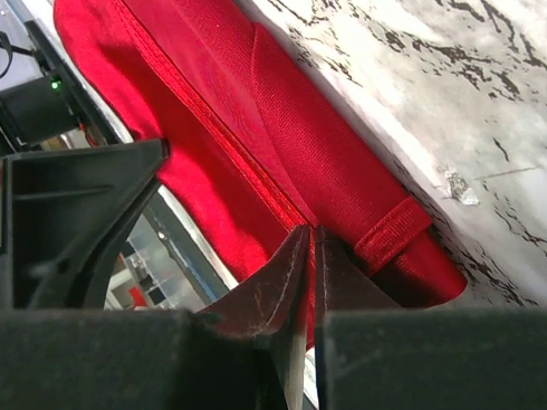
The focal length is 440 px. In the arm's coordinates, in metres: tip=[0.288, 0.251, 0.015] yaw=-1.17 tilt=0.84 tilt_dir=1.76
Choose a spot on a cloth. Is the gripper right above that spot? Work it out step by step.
Cloth: pixel (266, 161)
Going straight down, the gripper lands at: (328, 226)
Offset right in the image ≈ -0.026 m
Offset up in the image ≈ 0.016 m
Image right, in the arm's axes = (cos(yaw), sin(yaw)) = (cos(-1.17), sin(-1.17)) = (0.390, -0.921)
Image up, in the arm's axes = (-sin(yaw), cos(yaw)) = (0.921, 0.390)
Move = offset right × image right + offset up × image up = -0.026 × (0.390, -0.921) + 0.016 × (0.921, 0.390) = (0.005, 0.030) m
Goal = tip + move = (0.288, 0.251) + (0.005, 0.030) = (0.293, 0.281) m
Distance to move = √(0.005² + 0.030²) = 0.030 m
Lined up (within 0.02 m)? 0.030 ≥ 0.02, so no
